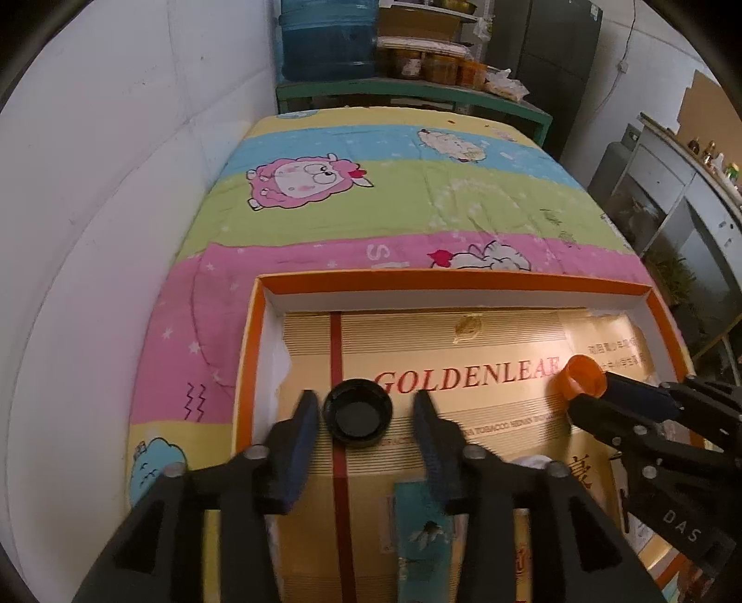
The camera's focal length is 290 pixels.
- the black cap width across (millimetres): 29
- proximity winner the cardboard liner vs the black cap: black cap
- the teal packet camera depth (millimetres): 86
